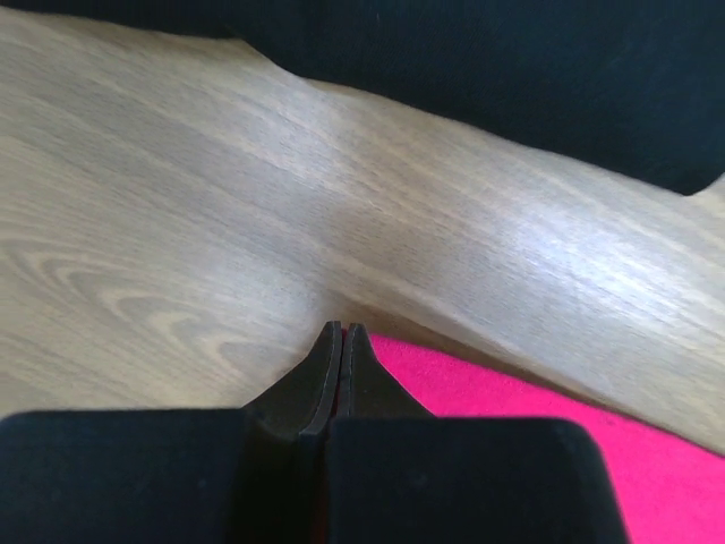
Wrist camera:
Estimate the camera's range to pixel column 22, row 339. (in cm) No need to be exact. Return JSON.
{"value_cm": 19}
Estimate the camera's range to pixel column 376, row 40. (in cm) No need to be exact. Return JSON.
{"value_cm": 12}
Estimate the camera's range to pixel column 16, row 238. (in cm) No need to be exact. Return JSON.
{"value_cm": 18}
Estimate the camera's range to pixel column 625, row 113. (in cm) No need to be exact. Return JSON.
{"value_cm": 13}
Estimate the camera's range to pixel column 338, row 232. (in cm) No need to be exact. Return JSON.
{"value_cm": 17}
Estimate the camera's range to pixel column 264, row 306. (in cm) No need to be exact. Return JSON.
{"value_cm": 18}
